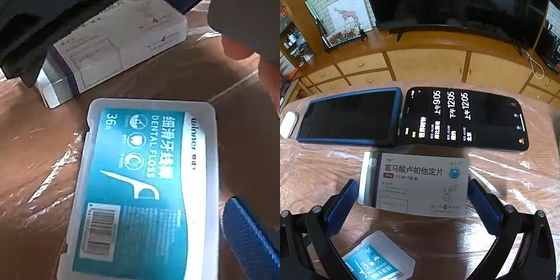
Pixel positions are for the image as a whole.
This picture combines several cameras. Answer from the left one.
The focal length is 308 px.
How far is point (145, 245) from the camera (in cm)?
9.6
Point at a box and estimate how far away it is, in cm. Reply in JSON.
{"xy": [118, 41], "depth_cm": 16.6}
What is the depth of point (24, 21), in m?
0.083
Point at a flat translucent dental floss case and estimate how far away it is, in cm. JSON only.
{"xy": [141, 200], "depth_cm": 10.5}
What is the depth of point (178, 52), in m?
0.177
